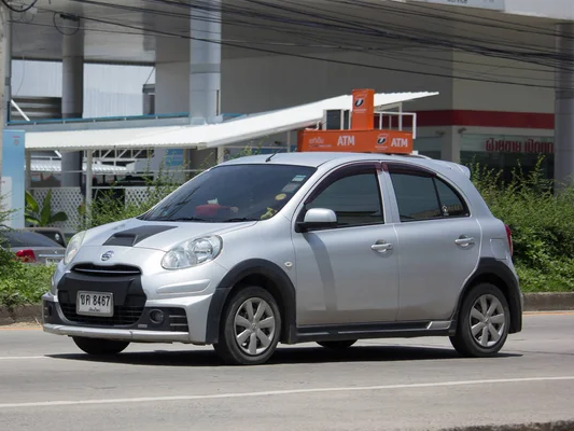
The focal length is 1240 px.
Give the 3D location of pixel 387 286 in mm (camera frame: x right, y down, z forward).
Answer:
(818, 576, 10092)

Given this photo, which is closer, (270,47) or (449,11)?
(449,11)

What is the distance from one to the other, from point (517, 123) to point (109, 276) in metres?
41.5

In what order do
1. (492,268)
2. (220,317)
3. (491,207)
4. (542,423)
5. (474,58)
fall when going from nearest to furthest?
(542,423) → (220,317) → (492,268) → (491,207) → (474,58)

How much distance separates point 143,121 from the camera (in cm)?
3947

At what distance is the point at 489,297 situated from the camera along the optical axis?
10873mm

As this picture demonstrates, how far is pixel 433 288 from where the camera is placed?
409 inches

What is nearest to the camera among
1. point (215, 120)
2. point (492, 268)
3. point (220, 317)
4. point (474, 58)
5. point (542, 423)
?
point (542, 423)

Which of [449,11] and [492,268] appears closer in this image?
[492,268]

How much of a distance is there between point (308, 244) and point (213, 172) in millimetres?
1358

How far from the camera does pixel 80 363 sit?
370 inches

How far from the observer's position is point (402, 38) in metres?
39.9

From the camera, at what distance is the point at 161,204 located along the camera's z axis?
1041cm

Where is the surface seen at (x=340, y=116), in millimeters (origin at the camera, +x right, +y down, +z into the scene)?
(1190, -2177, 27306)

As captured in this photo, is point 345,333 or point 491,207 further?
point 491,207

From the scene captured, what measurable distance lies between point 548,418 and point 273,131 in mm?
24143

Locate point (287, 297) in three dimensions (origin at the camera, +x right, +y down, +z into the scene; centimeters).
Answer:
(0, 63, 945)

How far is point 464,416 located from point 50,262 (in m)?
11.3

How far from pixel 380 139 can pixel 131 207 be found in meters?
7.24

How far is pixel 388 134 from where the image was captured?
2339 cm

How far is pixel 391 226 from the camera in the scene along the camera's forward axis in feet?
33.5

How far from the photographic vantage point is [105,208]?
58.6 ft

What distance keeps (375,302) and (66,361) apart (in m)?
2.51
